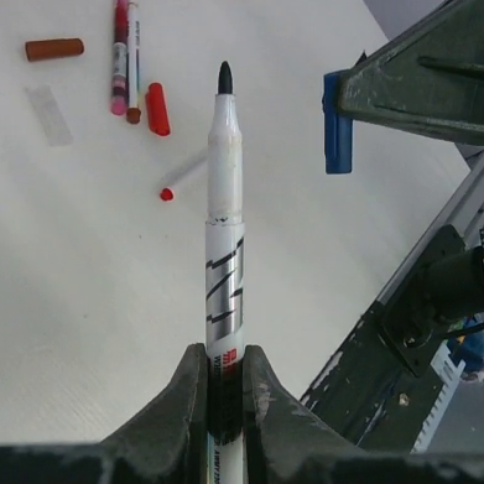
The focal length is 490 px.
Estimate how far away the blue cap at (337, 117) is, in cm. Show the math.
True size ≈ 3.9 cm
Edge pixels: (335, 72), (340, 173)
Size in pixels = √((340 - 335)² + (173 - 72)²) = 101 px
Depth = focal length × true size / size in pixels = 490 × 3.9 / 101 = 18.9 cm
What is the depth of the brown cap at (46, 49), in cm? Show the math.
True size ≈ 4.0 cm
Edge pixels: (26, 51), (83, 46)
Size in pixels = √((83 - 26)² + (51 - 46)²) = 57 px
Depth = focal length × true size / size in pixels = 490 × 4.0 / 57 = 34.4 cm
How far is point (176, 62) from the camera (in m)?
0.40
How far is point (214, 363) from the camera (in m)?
0.12
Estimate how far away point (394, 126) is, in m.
0.20
